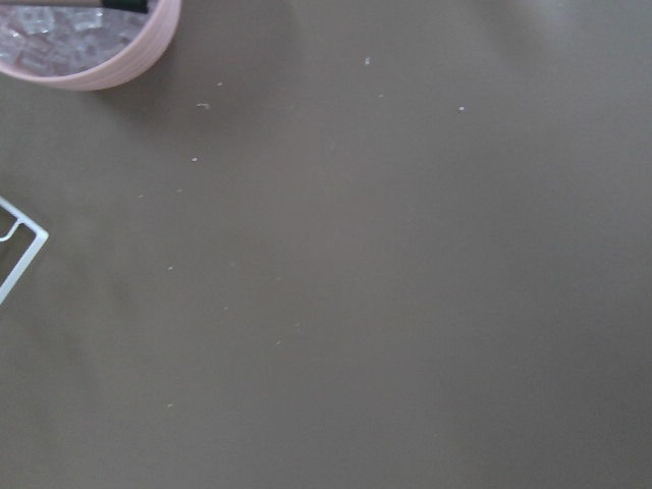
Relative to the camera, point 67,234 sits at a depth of 46 centimeters.
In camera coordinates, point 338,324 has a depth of 44 centimeters.
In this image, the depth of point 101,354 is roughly 45 centimeters.
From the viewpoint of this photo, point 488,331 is 43 centimeters away.
